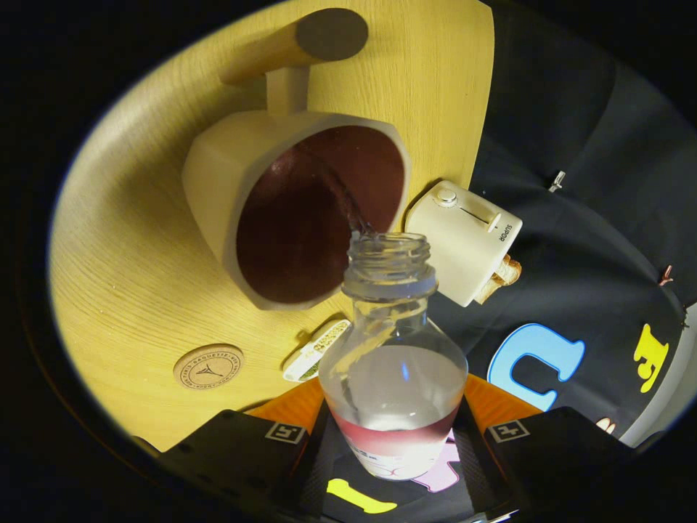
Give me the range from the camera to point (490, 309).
577 mm.
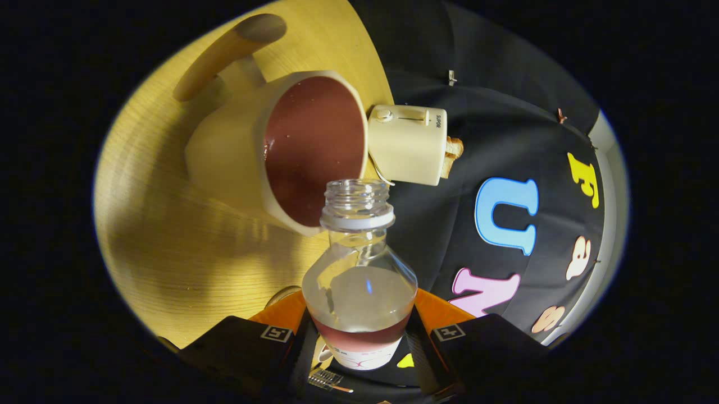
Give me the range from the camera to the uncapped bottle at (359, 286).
80 mm.
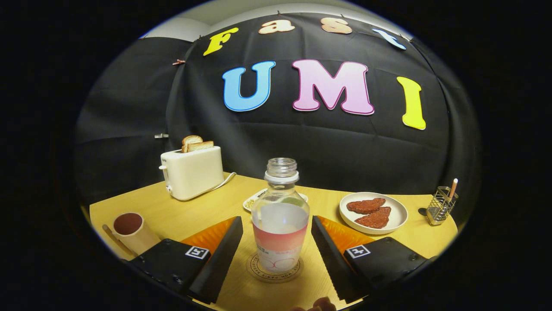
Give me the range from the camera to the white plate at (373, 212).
289 mm.
